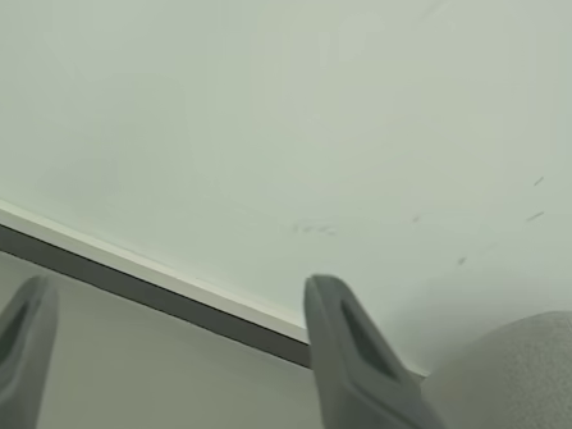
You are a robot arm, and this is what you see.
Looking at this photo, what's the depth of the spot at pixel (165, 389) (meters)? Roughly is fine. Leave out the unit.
0.72

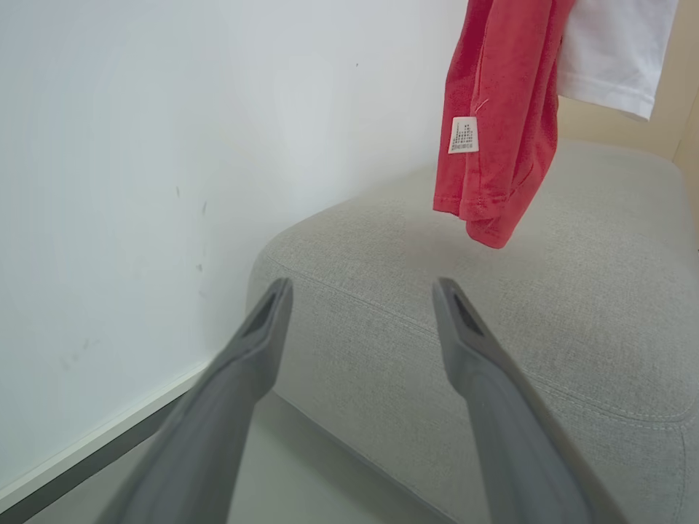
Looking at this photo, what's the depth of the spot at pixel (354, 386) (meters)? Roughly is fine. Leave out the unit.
0.40

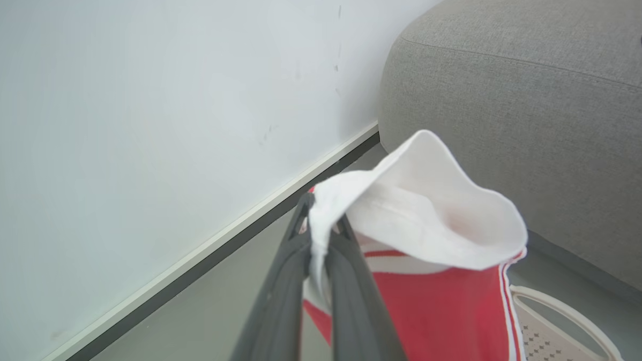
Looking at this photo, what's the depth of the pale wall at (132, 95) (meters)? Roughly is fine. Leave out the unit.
0.34

